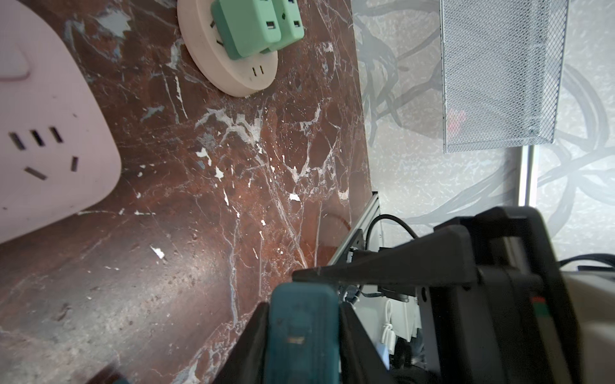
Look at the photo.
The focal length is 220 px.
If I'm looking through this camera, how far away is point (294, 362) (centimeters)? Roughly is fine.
about 8 centimeters
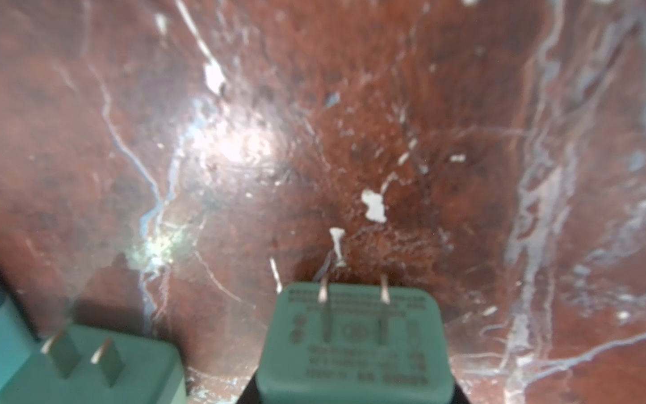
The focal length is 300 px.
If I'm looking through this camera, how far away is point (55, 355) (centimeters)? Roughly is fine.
about 9 centimeters
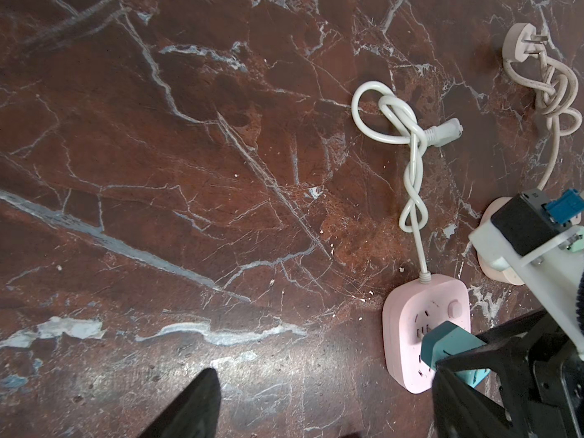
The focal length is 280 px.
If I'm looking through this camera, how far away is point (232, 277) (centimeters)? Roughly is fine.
about 22 centimeters
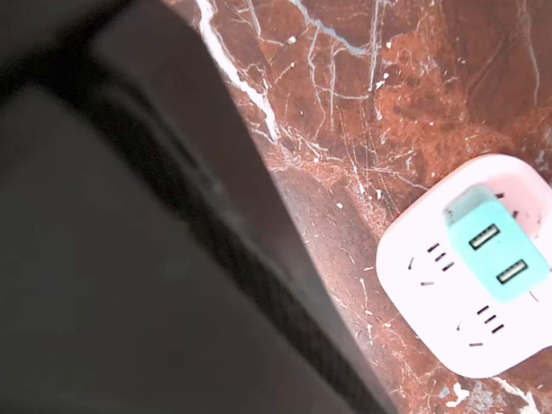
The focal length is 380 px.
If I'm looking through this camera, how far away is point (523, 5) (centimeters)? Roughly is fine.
about 20 centimeters
